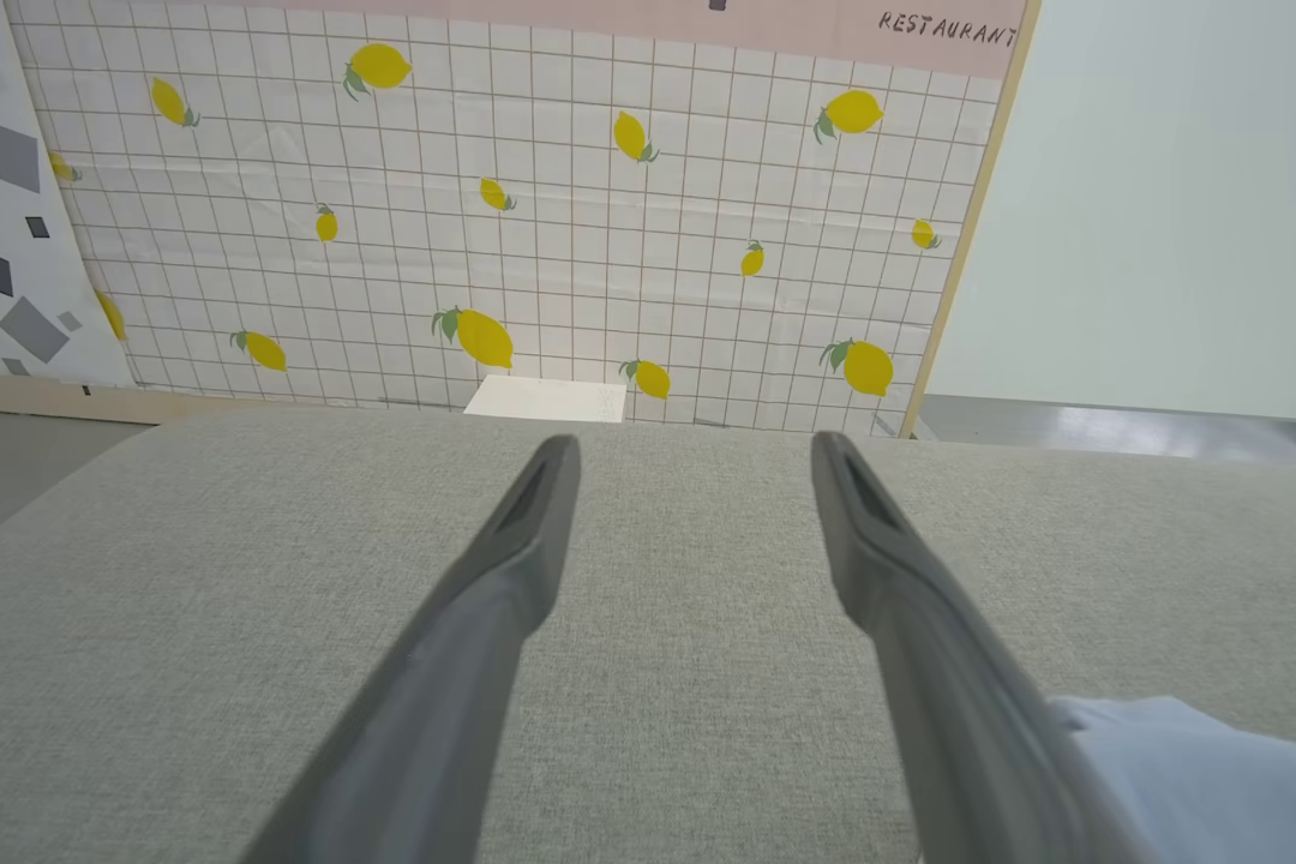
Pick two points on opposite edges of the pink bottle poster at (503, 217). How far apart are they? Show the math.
Real size ≈ 126.5 cm
Edges: (71, 217), (967, 217)
Size in pixels = 967 - 71 = 896 px
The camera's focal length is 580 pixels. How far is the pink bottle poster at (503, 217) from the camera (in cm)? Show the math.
Distance from the camera = focal length · real size / size in pixels = 580 · 126.5 / 896 = 81.9 cm
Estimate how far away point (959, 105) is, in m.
0.733
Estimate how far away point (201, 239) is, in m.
0.810
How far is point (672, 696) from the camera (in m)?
0.215
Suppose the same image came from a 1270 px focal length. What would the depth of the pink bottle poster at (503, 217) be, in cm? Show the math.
Distance from the camera = focal length · real size / size in pixels = 1270 · 126.5 / 896 = 179.3 cm
